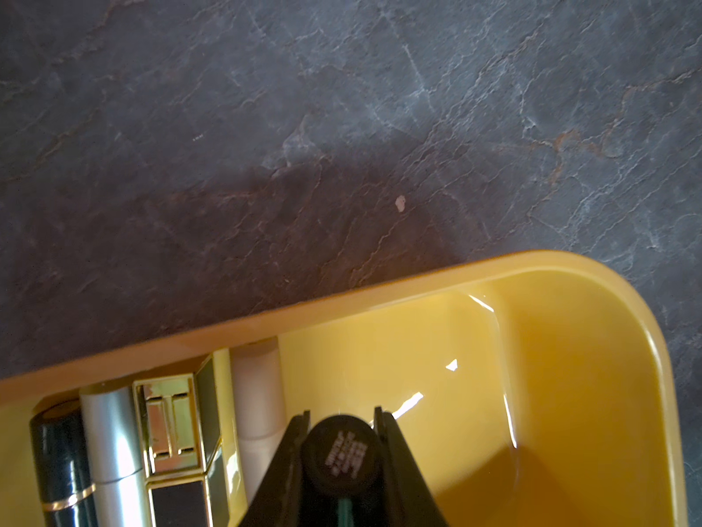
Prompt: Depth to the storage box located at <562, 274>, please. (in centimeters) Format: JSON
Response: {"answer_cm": 9.4}

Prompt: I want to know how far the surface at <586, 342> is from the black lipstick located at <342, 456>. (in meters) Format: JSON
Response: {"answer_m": 0.108}

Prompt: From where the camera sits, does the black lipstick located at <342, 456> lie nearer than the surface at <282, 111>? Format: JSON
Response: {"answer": true}

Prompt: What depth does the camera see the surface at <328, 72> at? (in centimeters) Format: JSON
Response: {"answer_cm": 13.9}

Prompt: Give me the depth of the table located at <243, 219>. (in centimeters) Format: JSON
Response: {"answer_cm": 13.6}

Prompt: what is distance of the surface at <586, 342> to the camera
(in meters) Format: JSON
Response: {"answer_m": 0.120}

